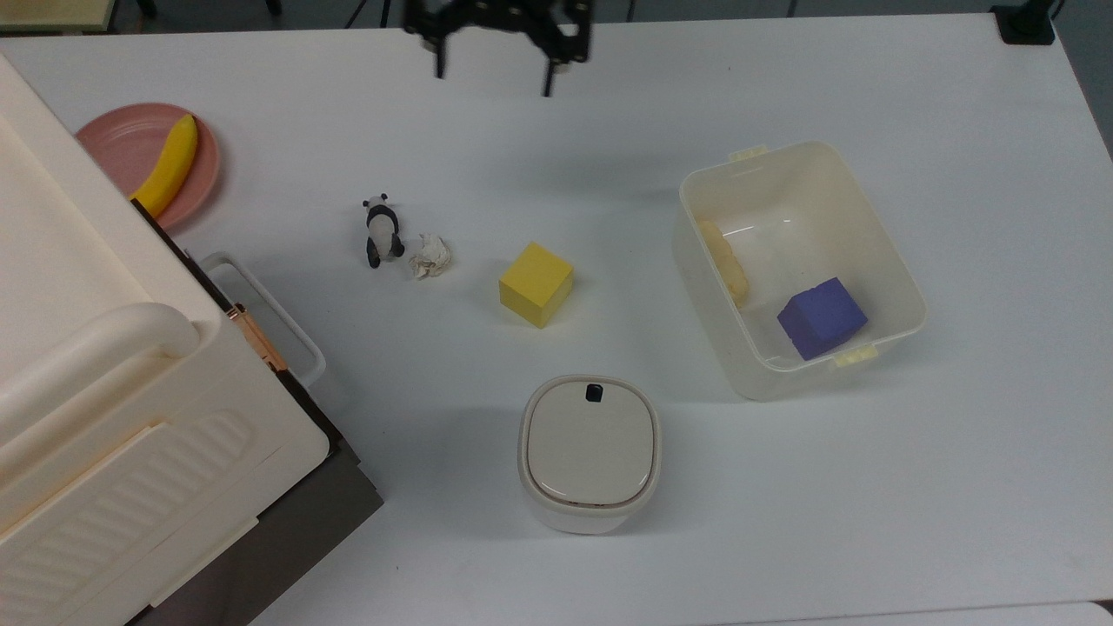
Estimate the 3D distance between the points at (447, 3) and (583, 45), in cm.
11.3
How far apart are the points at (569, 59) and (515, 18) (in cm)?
6.2
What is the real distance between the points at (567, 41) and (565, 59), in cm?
1.4
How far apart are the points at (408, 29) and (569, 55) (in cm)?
12.9
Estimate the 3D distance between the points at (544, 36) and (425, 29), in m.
0.098
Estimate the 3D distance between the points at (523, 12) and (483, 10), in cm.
3.0
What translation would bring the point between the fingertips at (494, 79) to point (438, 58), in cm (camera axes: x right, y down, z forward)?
-4.4, -0.9, -2.6
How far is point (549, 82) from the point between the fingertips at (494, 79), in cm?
5.2
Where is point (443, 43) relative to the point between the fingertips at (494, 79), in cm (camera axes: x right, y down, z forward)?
-3.9, -2.0, -3.1
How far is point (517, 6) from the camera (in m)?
0.577
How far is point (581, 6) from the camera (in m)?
0.578
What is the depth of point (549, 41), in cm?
60.8
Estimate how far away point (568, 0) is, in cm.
58.5
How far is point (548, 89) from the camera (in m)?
0.653
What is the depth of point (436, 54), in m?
0.634
